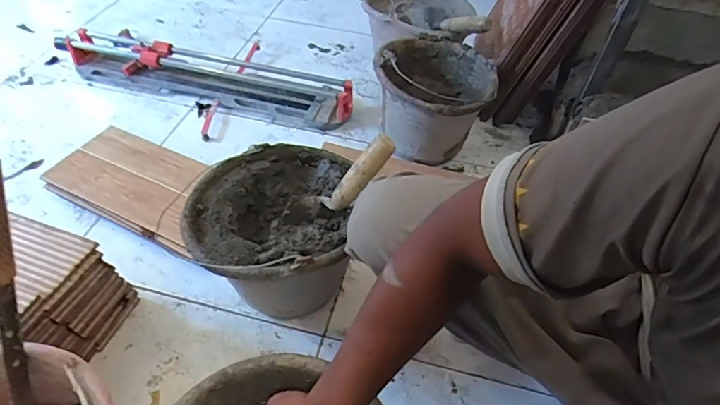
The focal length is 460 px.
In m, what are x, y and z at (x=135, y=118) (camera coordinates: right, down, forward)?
(-0.549, -0.204, 1.119)

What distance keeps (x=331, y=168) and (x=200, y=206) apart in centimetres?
21.8

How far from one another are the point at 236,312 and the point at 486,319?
0.454 metres

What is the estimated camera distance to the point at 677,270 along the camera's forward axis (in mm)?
228

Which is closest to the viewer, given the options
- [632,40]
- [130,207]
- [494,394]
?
[494,394]

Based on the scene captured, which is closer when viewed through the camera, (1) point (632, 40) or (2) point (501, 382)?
(2) point (501, 382)

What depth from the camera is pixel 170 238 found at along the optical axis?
0.846 metres

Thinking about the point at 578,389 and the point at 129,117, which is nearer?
the point at 578,389

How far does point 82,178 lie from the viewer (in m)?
0.924

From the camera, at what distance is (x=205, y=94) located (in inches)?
46.17

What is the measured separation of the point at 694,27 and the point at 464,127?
0.504 metres

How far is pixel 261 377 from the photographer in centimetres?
53.8

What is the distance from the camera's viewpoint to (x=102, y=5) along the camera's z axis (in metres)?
1.477

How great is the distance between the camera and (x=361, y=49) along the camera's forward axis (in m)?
1.376

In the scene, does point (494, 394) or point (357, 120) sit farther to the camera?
point (357, 120)

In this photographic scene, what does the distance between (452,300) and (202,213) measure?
431 millimetres

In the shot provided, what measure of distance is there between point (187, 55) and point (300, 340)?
2.764 ft

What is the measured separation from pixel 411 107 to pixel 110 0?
3.932 ft

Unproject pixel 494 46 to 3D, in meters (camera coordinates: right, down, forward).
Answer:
(0.357, -0.414, 1.217)

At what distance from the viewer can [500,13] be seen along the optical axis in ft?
4.300

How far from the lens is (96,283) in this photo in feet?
2.206

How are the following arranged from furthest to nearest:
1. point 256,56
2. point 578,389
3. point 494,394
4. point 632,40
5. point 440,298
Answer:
point 256,56 → point 632,40 → point 494,394 → point 578,389 → point 440,298

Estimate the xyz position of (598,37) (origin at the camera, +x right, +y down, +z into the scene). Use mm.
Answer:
(535, -369, 1025)
